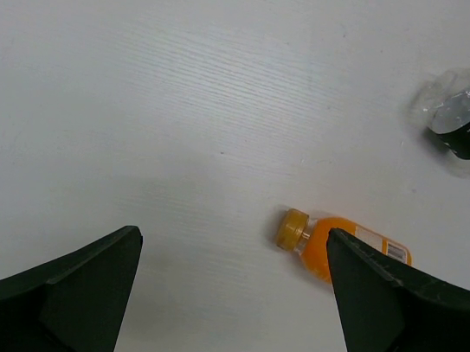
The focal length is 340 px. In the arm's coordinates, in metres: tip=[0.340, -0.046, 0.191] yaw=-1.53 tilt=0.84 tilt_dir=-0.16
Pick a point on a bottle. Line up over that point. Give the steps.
Bottle: at (461, 107)
Where the gripper would land: (199, 201)
Gap right in the picture ~ 0.243 m
Gap up in the picture ~ 0.089 m
Picture right, in the arm's axes = (cos(yaw), sin(yaw)) = (cos(-1.53), sin(-1.53)) = (0.041, -0.999)
Picture up, in the arm's axes = (-sin(yaw), cos(yaw)) = (0.999, 0.041)
Move = gap right * picture right + gap up * picture up = 0.243 * (0.041, -0.999) + 0.089 * (0.999, 0.041) = (0.099, -0.239) m
Target = tip + move = (0.340, -0.046) + (0.099, -0.239) = (0.439, -0.285) m
Distance to move = sqrt(0.099**2 + (-0.239)**2) = 0.259 m
Lined up before the move (within 0.02 m)? 0.259 >= 0.02, so no
